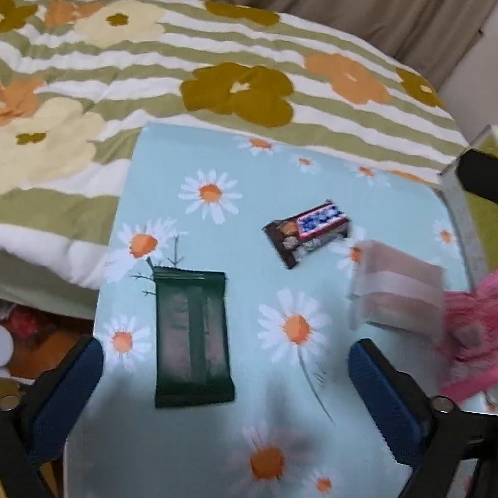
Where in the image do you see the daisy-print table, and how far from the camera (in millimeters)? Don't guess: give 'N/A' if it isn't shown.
(276, 447), 183 millimeters

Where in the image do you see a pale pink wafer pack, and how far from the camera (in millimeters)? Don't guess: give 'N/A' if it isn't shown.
(396, 291), 216 millimeters

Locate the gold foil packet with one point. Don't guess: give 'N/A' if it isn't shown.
N/A

